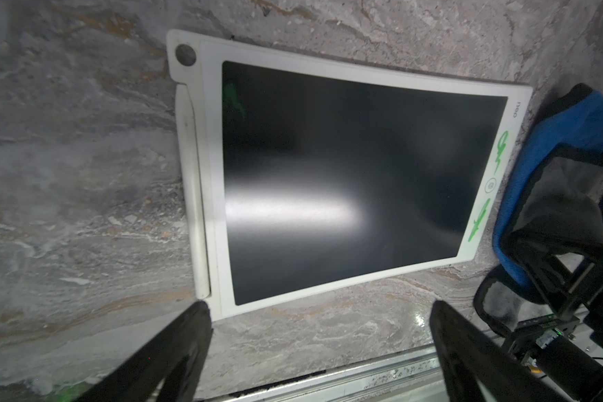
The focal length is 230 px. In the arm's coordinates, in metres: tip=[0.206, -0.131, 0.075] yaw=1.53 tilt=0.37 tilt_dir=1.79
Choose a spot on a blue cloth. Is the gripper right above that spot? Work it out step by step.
Blue cloth: pixel (583, 127)
Spot straight below the gripper: (285, 228)
Offset right in the picture ~ 0.269 m
Offset up in the picture ~ 0.050 m
Picture right, in the arm's axes = (cos(yaw), sin(yaw)) = (cos(1.53), sin(1.53)) = (0.041, 0.999)
Picture up, in the arm's axes = (-sin(yaw), cos(yaw)) = (-0.999, 0.041)
Move = offset right * picture right + offset up * picture up = 0.269 * (0.041, 0.999) + 0.050 * (-0.999, 0.041) = (-0.039, 0.271) m
Target = tip + move = (0.206, -0.131) + (-0.039, 0.271) = (0.167, 0.140) m
Distance to move = sqrt((-0.039)**2 + 0.271**2) = 0.274 m
Lined up (within 0.02 m)? 0.274 >= 0.02, so no
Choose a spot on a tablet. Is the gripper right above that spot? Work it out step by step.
Tablet: pixel (343, 163)
Spot straight below the gripper: (285, 228)
Offset right in the picture ~ 0.041 m
Offset up in the picture ~ 0.039 m
Picture right, in the arm's axes = (cos(yaw), sin(yaw)) = (cos(1.53), sin(1.53)) = (0.041, 0.999)
Picture up, in the arm's axes = (-sin(yaw), cos(yaw)) = (-0.999, 0.041)
Move = offset right * picture right + offset up * picture up = 0.041 * (0.041, 0.999) + 0.039 * (-0.999, 0.041) = (-0.037, 0.043) m
Target = tip + move = (0.206, -0.131) + (-0.037, 0.043) = (0.169, -0.088) m
Distance to move = sqrt((-0.037)**2 + 0.043**2) = 0.057 m
Lined up (within 0.02 m)? 0.057 >= 0.02, so no
